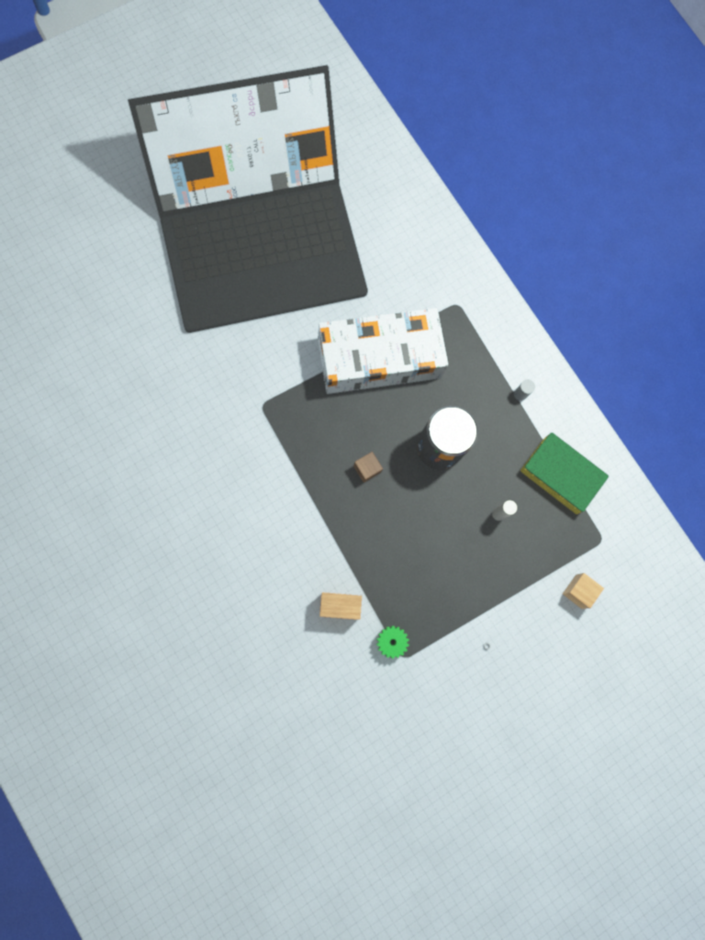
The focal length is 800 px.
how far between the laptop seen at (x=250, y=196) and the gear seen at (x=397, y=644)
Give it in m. roughly 0.75 m
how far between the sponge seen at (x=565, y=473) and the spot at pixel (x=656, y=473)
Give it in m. roughly 1.01 m
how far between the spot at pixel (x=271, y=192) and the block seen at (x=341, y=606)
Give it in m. roughly 0.68 m
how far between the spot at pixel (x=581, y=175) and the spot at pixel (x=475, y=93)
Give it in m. roughly 0.39 m
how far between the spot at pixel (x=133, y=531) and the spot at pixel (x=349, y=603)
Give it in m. roughly 0.34 m
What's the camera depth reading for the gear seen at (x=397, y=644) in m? roughly 1.17 m
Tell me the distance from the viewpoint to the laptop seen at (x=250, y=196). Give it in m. roughly 1.30 m
